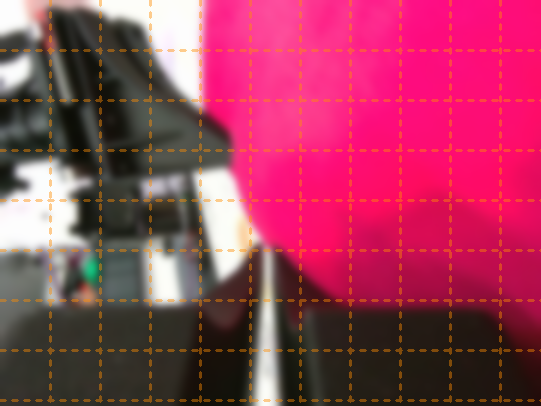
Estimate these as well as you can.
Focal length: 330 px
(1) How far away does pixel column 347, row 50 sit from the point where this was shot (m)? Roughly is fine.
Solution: around 0.11 meters
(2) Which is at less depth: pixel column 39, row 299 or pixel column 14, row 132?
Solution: pixel column 14, row 132
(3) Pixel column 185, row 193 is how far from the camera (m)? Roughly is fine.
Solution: around 0.48 meters
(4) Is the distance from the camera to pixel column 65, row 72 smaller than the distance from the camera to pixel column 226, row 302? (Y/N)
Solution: N
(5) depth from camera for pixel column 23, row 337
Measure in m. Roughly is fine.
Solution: around 0.03 meters
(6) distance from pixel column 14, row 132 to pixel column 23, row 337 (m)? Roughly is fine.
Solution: around 0.25 meters
